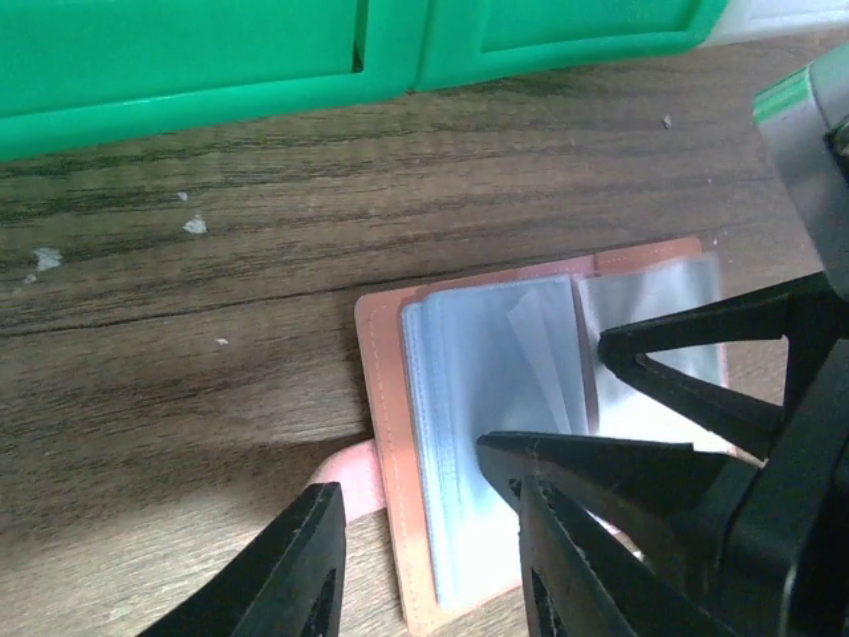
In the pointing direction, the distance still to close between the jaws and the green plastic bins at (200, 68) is 4.0cm.
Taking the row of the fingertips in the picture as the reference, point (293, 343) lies above it.
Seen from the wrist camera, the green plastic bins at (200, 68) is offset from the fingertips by 4.5cm to the left.
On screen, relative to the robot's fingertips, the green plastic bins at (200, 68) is higher.
